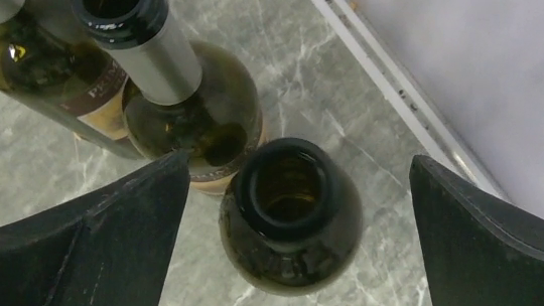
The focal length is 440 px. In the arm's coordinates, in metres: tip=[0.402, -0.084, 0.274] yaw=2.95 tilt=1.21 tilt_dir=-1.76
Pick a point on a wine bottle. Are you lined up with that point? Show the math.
Wine bottle: at (37, 57)
Going straight down, the gripper lands at: (306, 225)
Offset right in the picture ≈ -0.143 m
Offset up in the picture ≈ 0.070 m
Picture right, in the arm's axes = (cos(yaw), sin(yaw)) = (cos(2.95), sin(2.95)) = (-0.982, 0.190)
Picture up, in the arm's axes = (-sin(yaw), cos(yaw)) = (-0.190, -0.982)
Move = offset right * picture right + offset up * picture up = -0.143 * (-0.982, 0.190) + 0.070 * (-0.190, -0.982) = (0.127, -0.096) m
Target = tip + move = (0.402, -0.084) + (0.127, -0.096) = (0.529, -0.180) m
Distance to move = sqrt(0.127^2 + (-0.096)^2) = 0.159 m
Lined up (within 0.02 m)? 0.159 >= 0.02, so no
